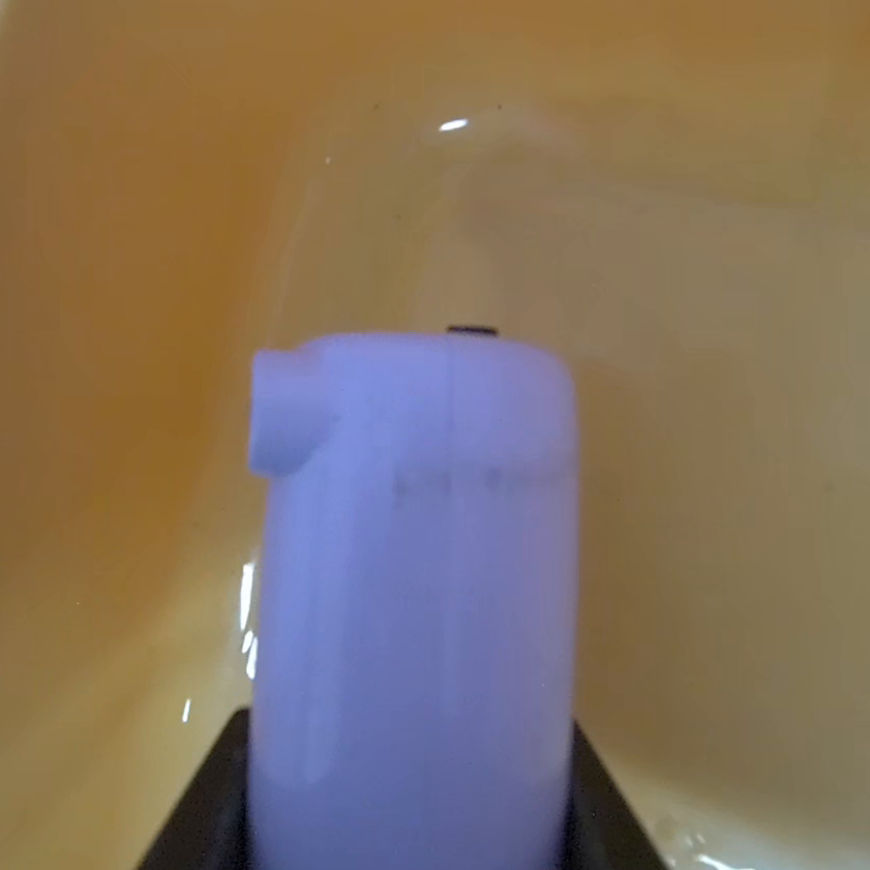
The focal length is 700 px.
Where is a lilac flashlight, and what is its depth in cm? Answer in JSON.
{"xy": [409, 593], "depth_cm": 6.6}
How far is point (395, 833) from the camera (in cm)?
6.4
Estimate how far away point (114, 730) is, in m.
0.14
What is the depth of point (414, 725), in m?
0.06
